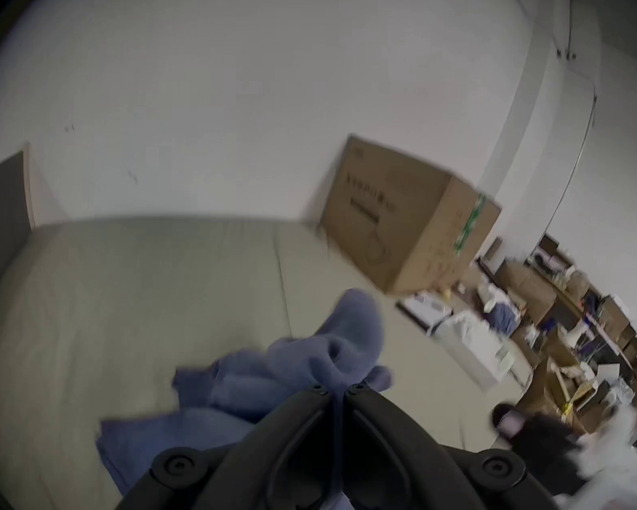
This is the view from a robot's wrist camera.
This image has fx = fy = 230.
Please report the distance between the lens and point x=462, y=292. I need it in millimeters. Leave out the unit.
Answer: 961
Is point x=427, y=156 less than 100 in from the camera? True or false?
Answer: True
